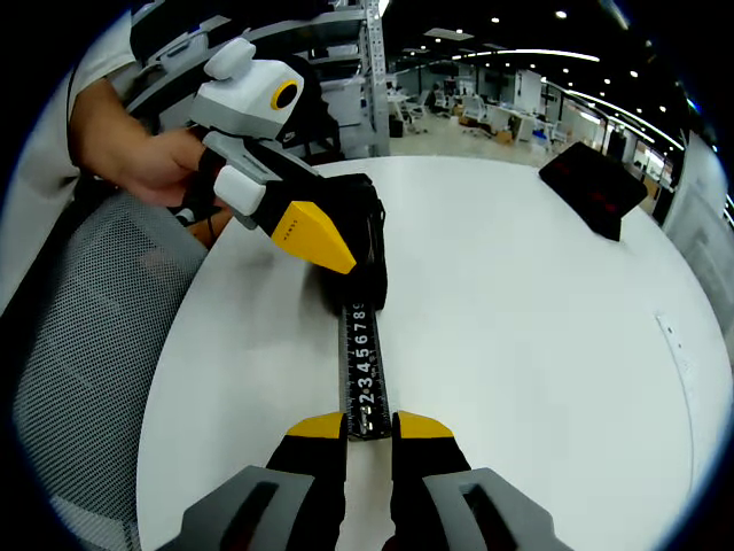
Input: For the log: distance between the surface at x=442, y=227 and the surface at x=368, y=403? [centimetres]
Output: Around 20.2 centimetres
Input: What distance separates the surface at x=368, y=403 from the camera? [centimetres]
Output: Around 11.6 centimetres
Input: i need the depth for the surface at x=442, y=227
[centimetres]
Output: Around 25.1 centimetres
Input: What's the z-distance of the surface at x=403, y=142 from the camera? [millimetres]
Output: Around 2731 millimetres
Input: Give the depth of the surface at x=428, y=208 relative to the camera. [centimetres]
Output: Around 28.5 centimetres
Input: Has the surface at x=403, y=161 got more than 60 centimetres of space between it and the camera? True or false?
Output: False
